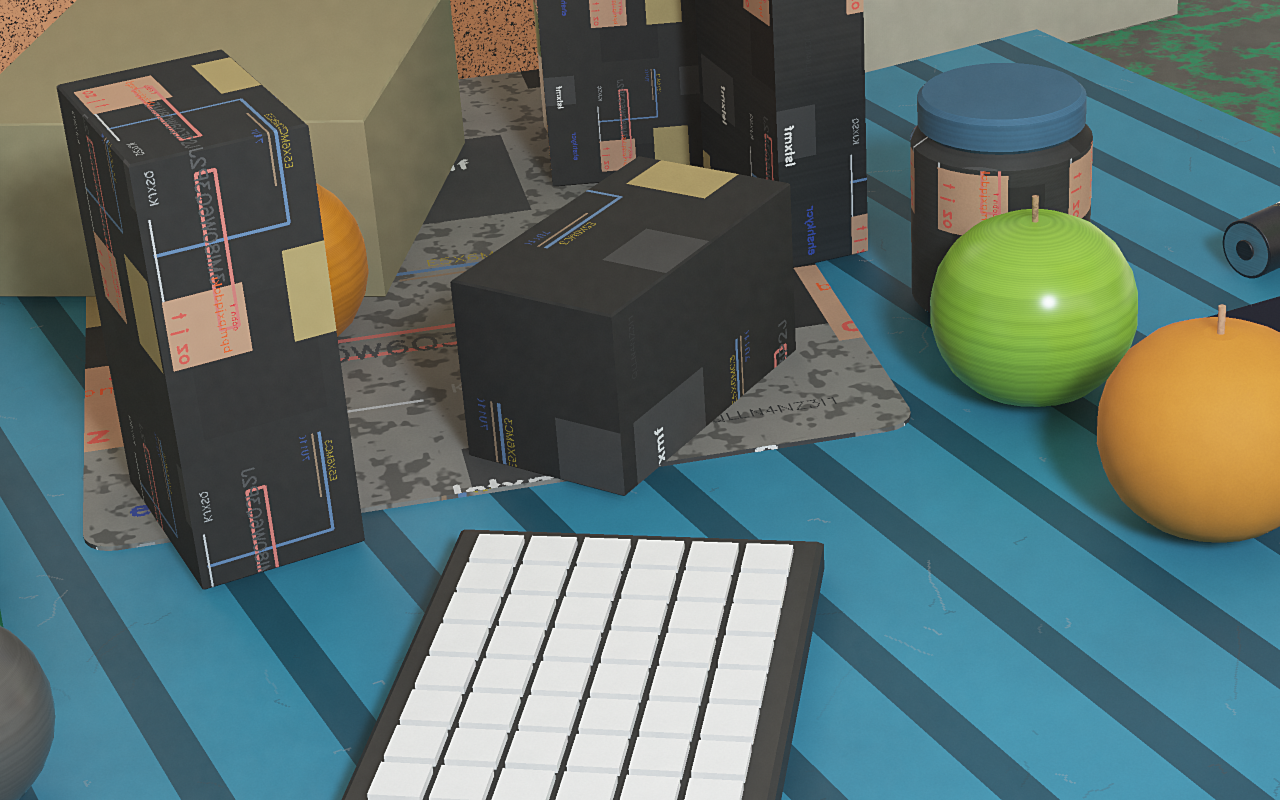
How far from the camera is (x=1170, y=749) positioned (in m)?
0.732

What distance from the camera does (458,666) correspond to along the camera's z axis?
2.513ft

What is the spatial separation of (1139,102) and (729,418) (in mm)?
383

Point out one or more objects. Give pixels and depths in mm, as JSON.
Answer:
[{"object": "box", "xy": [215, 311], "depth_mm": 803}]

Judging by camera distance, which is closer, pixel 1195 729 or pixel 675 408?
pixel 1195 729

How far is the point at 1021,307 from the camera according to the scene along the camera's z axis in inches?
34.88

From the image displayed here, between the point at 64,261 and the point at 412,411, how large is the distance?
21.0cm

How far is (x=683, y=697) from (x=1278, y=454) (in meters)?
0.218

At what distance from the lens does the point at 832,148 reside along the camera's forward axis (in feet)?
3.389

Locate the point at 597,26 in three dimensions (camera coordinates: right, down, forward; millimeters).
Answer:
(-20, -175, 1115)

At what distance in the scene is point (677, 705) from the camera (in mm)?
740

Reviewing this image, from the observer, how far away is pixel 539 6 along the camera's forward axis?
1108mm

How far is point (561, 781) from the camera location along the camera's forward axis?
70.9cm

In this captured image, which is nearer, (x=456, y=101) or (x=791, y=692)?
(x=791, y=692)

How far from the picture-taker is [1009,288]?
88.8cm

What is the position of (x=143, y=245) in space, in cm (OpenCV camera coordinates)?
(-16.3, -5.1, 78.2)

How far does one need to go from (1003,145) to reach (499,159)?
0.324m

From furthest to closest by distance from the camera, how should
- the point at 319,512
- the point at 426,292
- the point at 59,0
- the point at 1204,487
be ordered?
the point at 59,0 > the point at 426,292 > the point at 319,512 > the point at 1204,487
